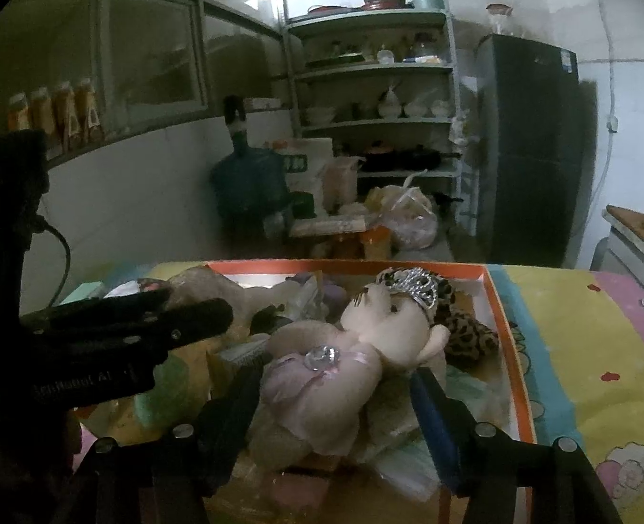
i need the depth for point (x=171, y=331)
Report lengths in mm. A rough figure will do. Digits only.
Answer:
115
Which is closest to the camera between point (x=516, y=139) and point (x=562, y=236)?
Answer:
point (x=516, y=139)
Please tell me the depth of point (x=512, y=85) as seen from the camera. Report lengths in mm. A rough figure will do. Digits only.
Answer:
1125
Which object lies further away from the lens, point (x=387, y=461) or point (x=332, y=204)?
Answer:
point (x=332, y=204)
